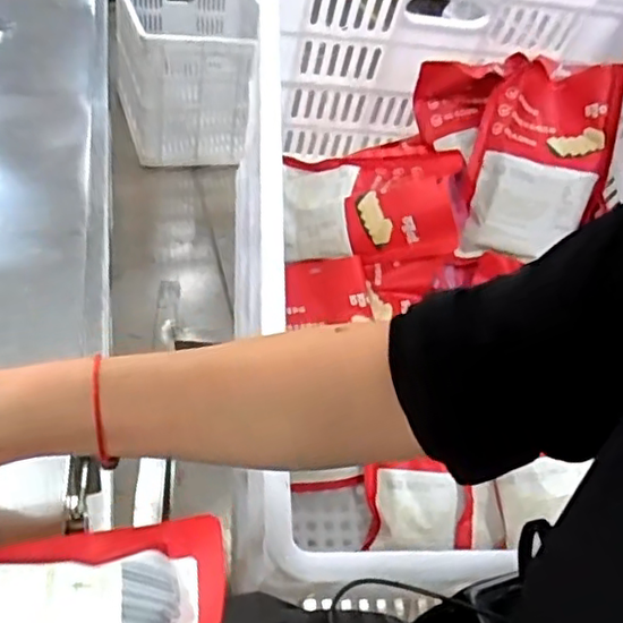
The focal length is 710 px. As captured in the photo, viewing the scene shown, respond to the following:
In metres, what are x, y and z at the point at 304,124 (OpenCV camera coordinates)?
(-0.010, -0.263, 1.005)

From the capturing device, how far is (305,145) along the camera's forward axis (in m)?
1.054

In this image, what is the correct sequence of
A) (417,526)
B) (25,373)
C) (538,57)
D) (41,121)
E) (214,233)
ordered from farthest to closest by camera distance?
(214,233)
(41,121)
(538,57)
(417,526)
(25,373)

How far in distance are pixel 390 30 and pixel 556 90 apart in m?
0.227

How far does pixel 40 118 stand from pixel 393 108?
1.798 ft

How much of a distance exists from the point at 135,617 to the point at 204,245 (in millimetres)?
1698

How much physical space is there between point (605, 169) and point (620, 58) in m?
0.132

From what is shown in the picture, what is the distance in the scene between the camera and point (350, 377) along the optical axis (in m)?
0.376

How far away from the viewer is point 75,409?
13.37 inches

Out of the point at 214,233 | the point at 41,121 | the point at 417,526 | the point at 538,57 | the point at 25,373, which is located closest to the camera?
the point at 25,373

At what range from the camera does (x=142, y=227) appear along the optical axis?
6.379 feet

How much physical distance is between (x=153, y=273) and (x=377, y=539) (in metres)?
1.152

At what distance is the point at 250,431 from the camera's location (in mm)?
365

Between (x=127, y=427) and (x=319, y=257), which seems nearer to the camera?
(x=127, y=427)

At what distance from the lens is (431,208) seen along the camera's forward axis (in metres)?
0.858

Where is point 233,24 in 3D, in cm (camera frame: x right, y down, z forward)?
(-28.5, -105.3, 262.5)

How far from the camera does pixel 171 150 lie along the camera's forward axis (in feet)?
6.996

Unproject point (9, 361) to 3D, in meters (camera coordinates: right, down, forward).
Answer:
(-0.300, 0.050, 0.706)

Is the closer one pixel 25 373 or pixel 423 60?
pixel 25 373

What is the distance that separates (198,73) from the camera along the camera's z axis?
1976 mm

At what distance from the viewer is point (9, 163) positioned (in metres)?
1.102

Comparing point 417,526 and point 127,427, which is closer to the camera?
point 127,427

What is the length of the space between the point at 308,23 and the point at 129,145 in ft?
4.321
